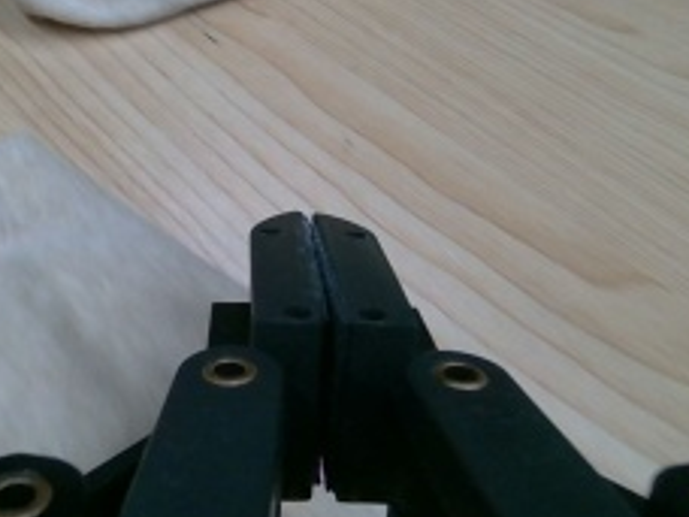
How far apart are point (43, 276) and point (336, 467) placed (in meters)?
0.08

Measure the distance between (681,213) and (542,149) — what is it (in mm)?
40

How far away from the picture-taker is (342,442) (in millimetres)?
79

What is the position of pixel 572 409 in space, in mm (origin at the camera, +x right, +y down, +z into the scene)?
(48, 33, 151)

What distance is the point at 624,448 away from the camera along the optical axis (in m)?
0.15

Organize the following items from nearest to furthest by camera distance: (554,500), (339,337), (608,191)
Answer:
(554,500)
(339,337)
(608,191)

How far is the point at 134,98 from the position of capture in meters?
0.17

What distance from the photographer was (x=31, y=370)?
0.355 feet

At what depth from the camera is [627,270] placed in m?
0.18

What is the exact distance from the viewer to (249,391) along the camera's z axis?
67mm

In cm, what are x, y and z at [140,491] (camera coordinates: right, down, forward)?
(-1.7, 1.9, 5.3)

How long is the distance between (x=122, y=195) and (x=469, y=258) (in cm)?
8.7

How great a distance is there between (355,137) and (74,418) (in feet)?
0.36

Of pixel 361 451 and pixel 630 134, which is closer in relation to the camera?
pixel 361 451

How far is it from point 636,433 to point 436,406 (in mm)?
100

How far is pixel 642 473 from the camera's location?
0.479 ft

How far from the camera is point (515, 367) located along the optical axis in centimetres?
15.3

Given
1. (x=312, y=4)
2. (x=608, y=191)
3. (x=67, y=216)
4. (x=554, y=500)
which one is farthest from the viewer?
(x=312, y=4)

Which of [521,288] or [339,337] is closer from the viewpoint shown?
[339,337]

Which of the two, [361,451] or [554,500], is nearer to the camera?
[554,500]

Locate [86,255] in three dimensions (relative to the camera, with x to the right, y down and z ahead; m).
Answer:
(-0.055, -0.001, 0.133)

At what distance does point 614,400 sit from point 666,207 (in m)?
0.07

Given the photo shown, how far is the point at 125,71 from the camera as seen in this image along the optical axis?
0.592 ft
